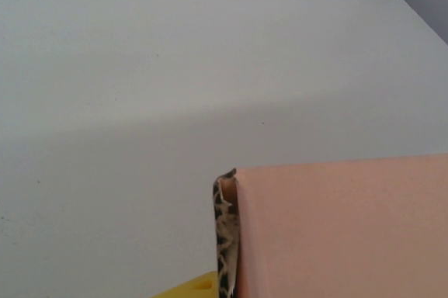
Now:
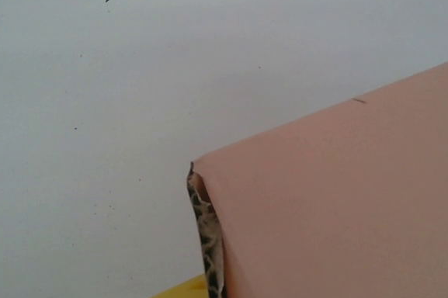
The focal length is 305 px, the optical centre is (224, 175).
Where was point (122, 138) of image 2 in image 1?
[8, 137]
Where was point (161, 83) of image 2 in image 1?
[50, 73]
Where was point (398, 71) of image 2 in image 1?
[284, 60]
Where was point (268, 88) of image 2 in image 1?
[171, 77]
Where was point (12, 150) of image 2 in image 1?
out of view
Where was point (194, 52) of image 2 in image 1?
[85, 40]
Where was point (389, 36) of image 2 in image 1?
[271, 30]
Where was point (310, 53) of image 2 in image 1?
[206, 44]
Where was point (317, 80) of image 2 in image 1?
[217, 68]
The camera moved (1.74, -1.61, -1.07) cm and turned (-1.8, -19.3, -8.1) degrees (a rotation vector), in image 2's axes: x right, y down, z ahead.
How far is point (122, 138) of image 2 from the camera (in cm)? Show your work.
In image 1: (8, 137)
Lens distortion: small
Corrected for the turn = (8, 137) rotated by (1.8, 19.3, 8.1) degrees = (142, 114)
Shift in y = 114 − 138 = -24 px
Pixels from centre = 114 − 175 = -61 px
Depth = (focal length × move down − pixels from centre × move ahead) / shift = (305 × (-1.61) − (-61) × (-1.07)) / (-24) = (-491.05 − 65.27) / (-24) = -556.32 / (-24) = 23.2 cm
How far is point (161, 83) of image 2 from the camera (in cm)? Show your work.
In image 1: (50, 73)
Lens distortion: small
Corrected for the turn = (50, 73) rotated by (1.8, 19.3, 8.1) degrees = (181, 60)
Shift in y = 60 − 83 = -23 px
Pixels from centre = 60 − 175 = -115 px
Depth = (focal length × move down − pixels from centre × move ahead) / shift = (305 × (-1.61) − (-115) × (-1.07)) / (-23) = (-491.05 − 123.05) / (-23) = -614.1 / (-23) = 26.7 cm
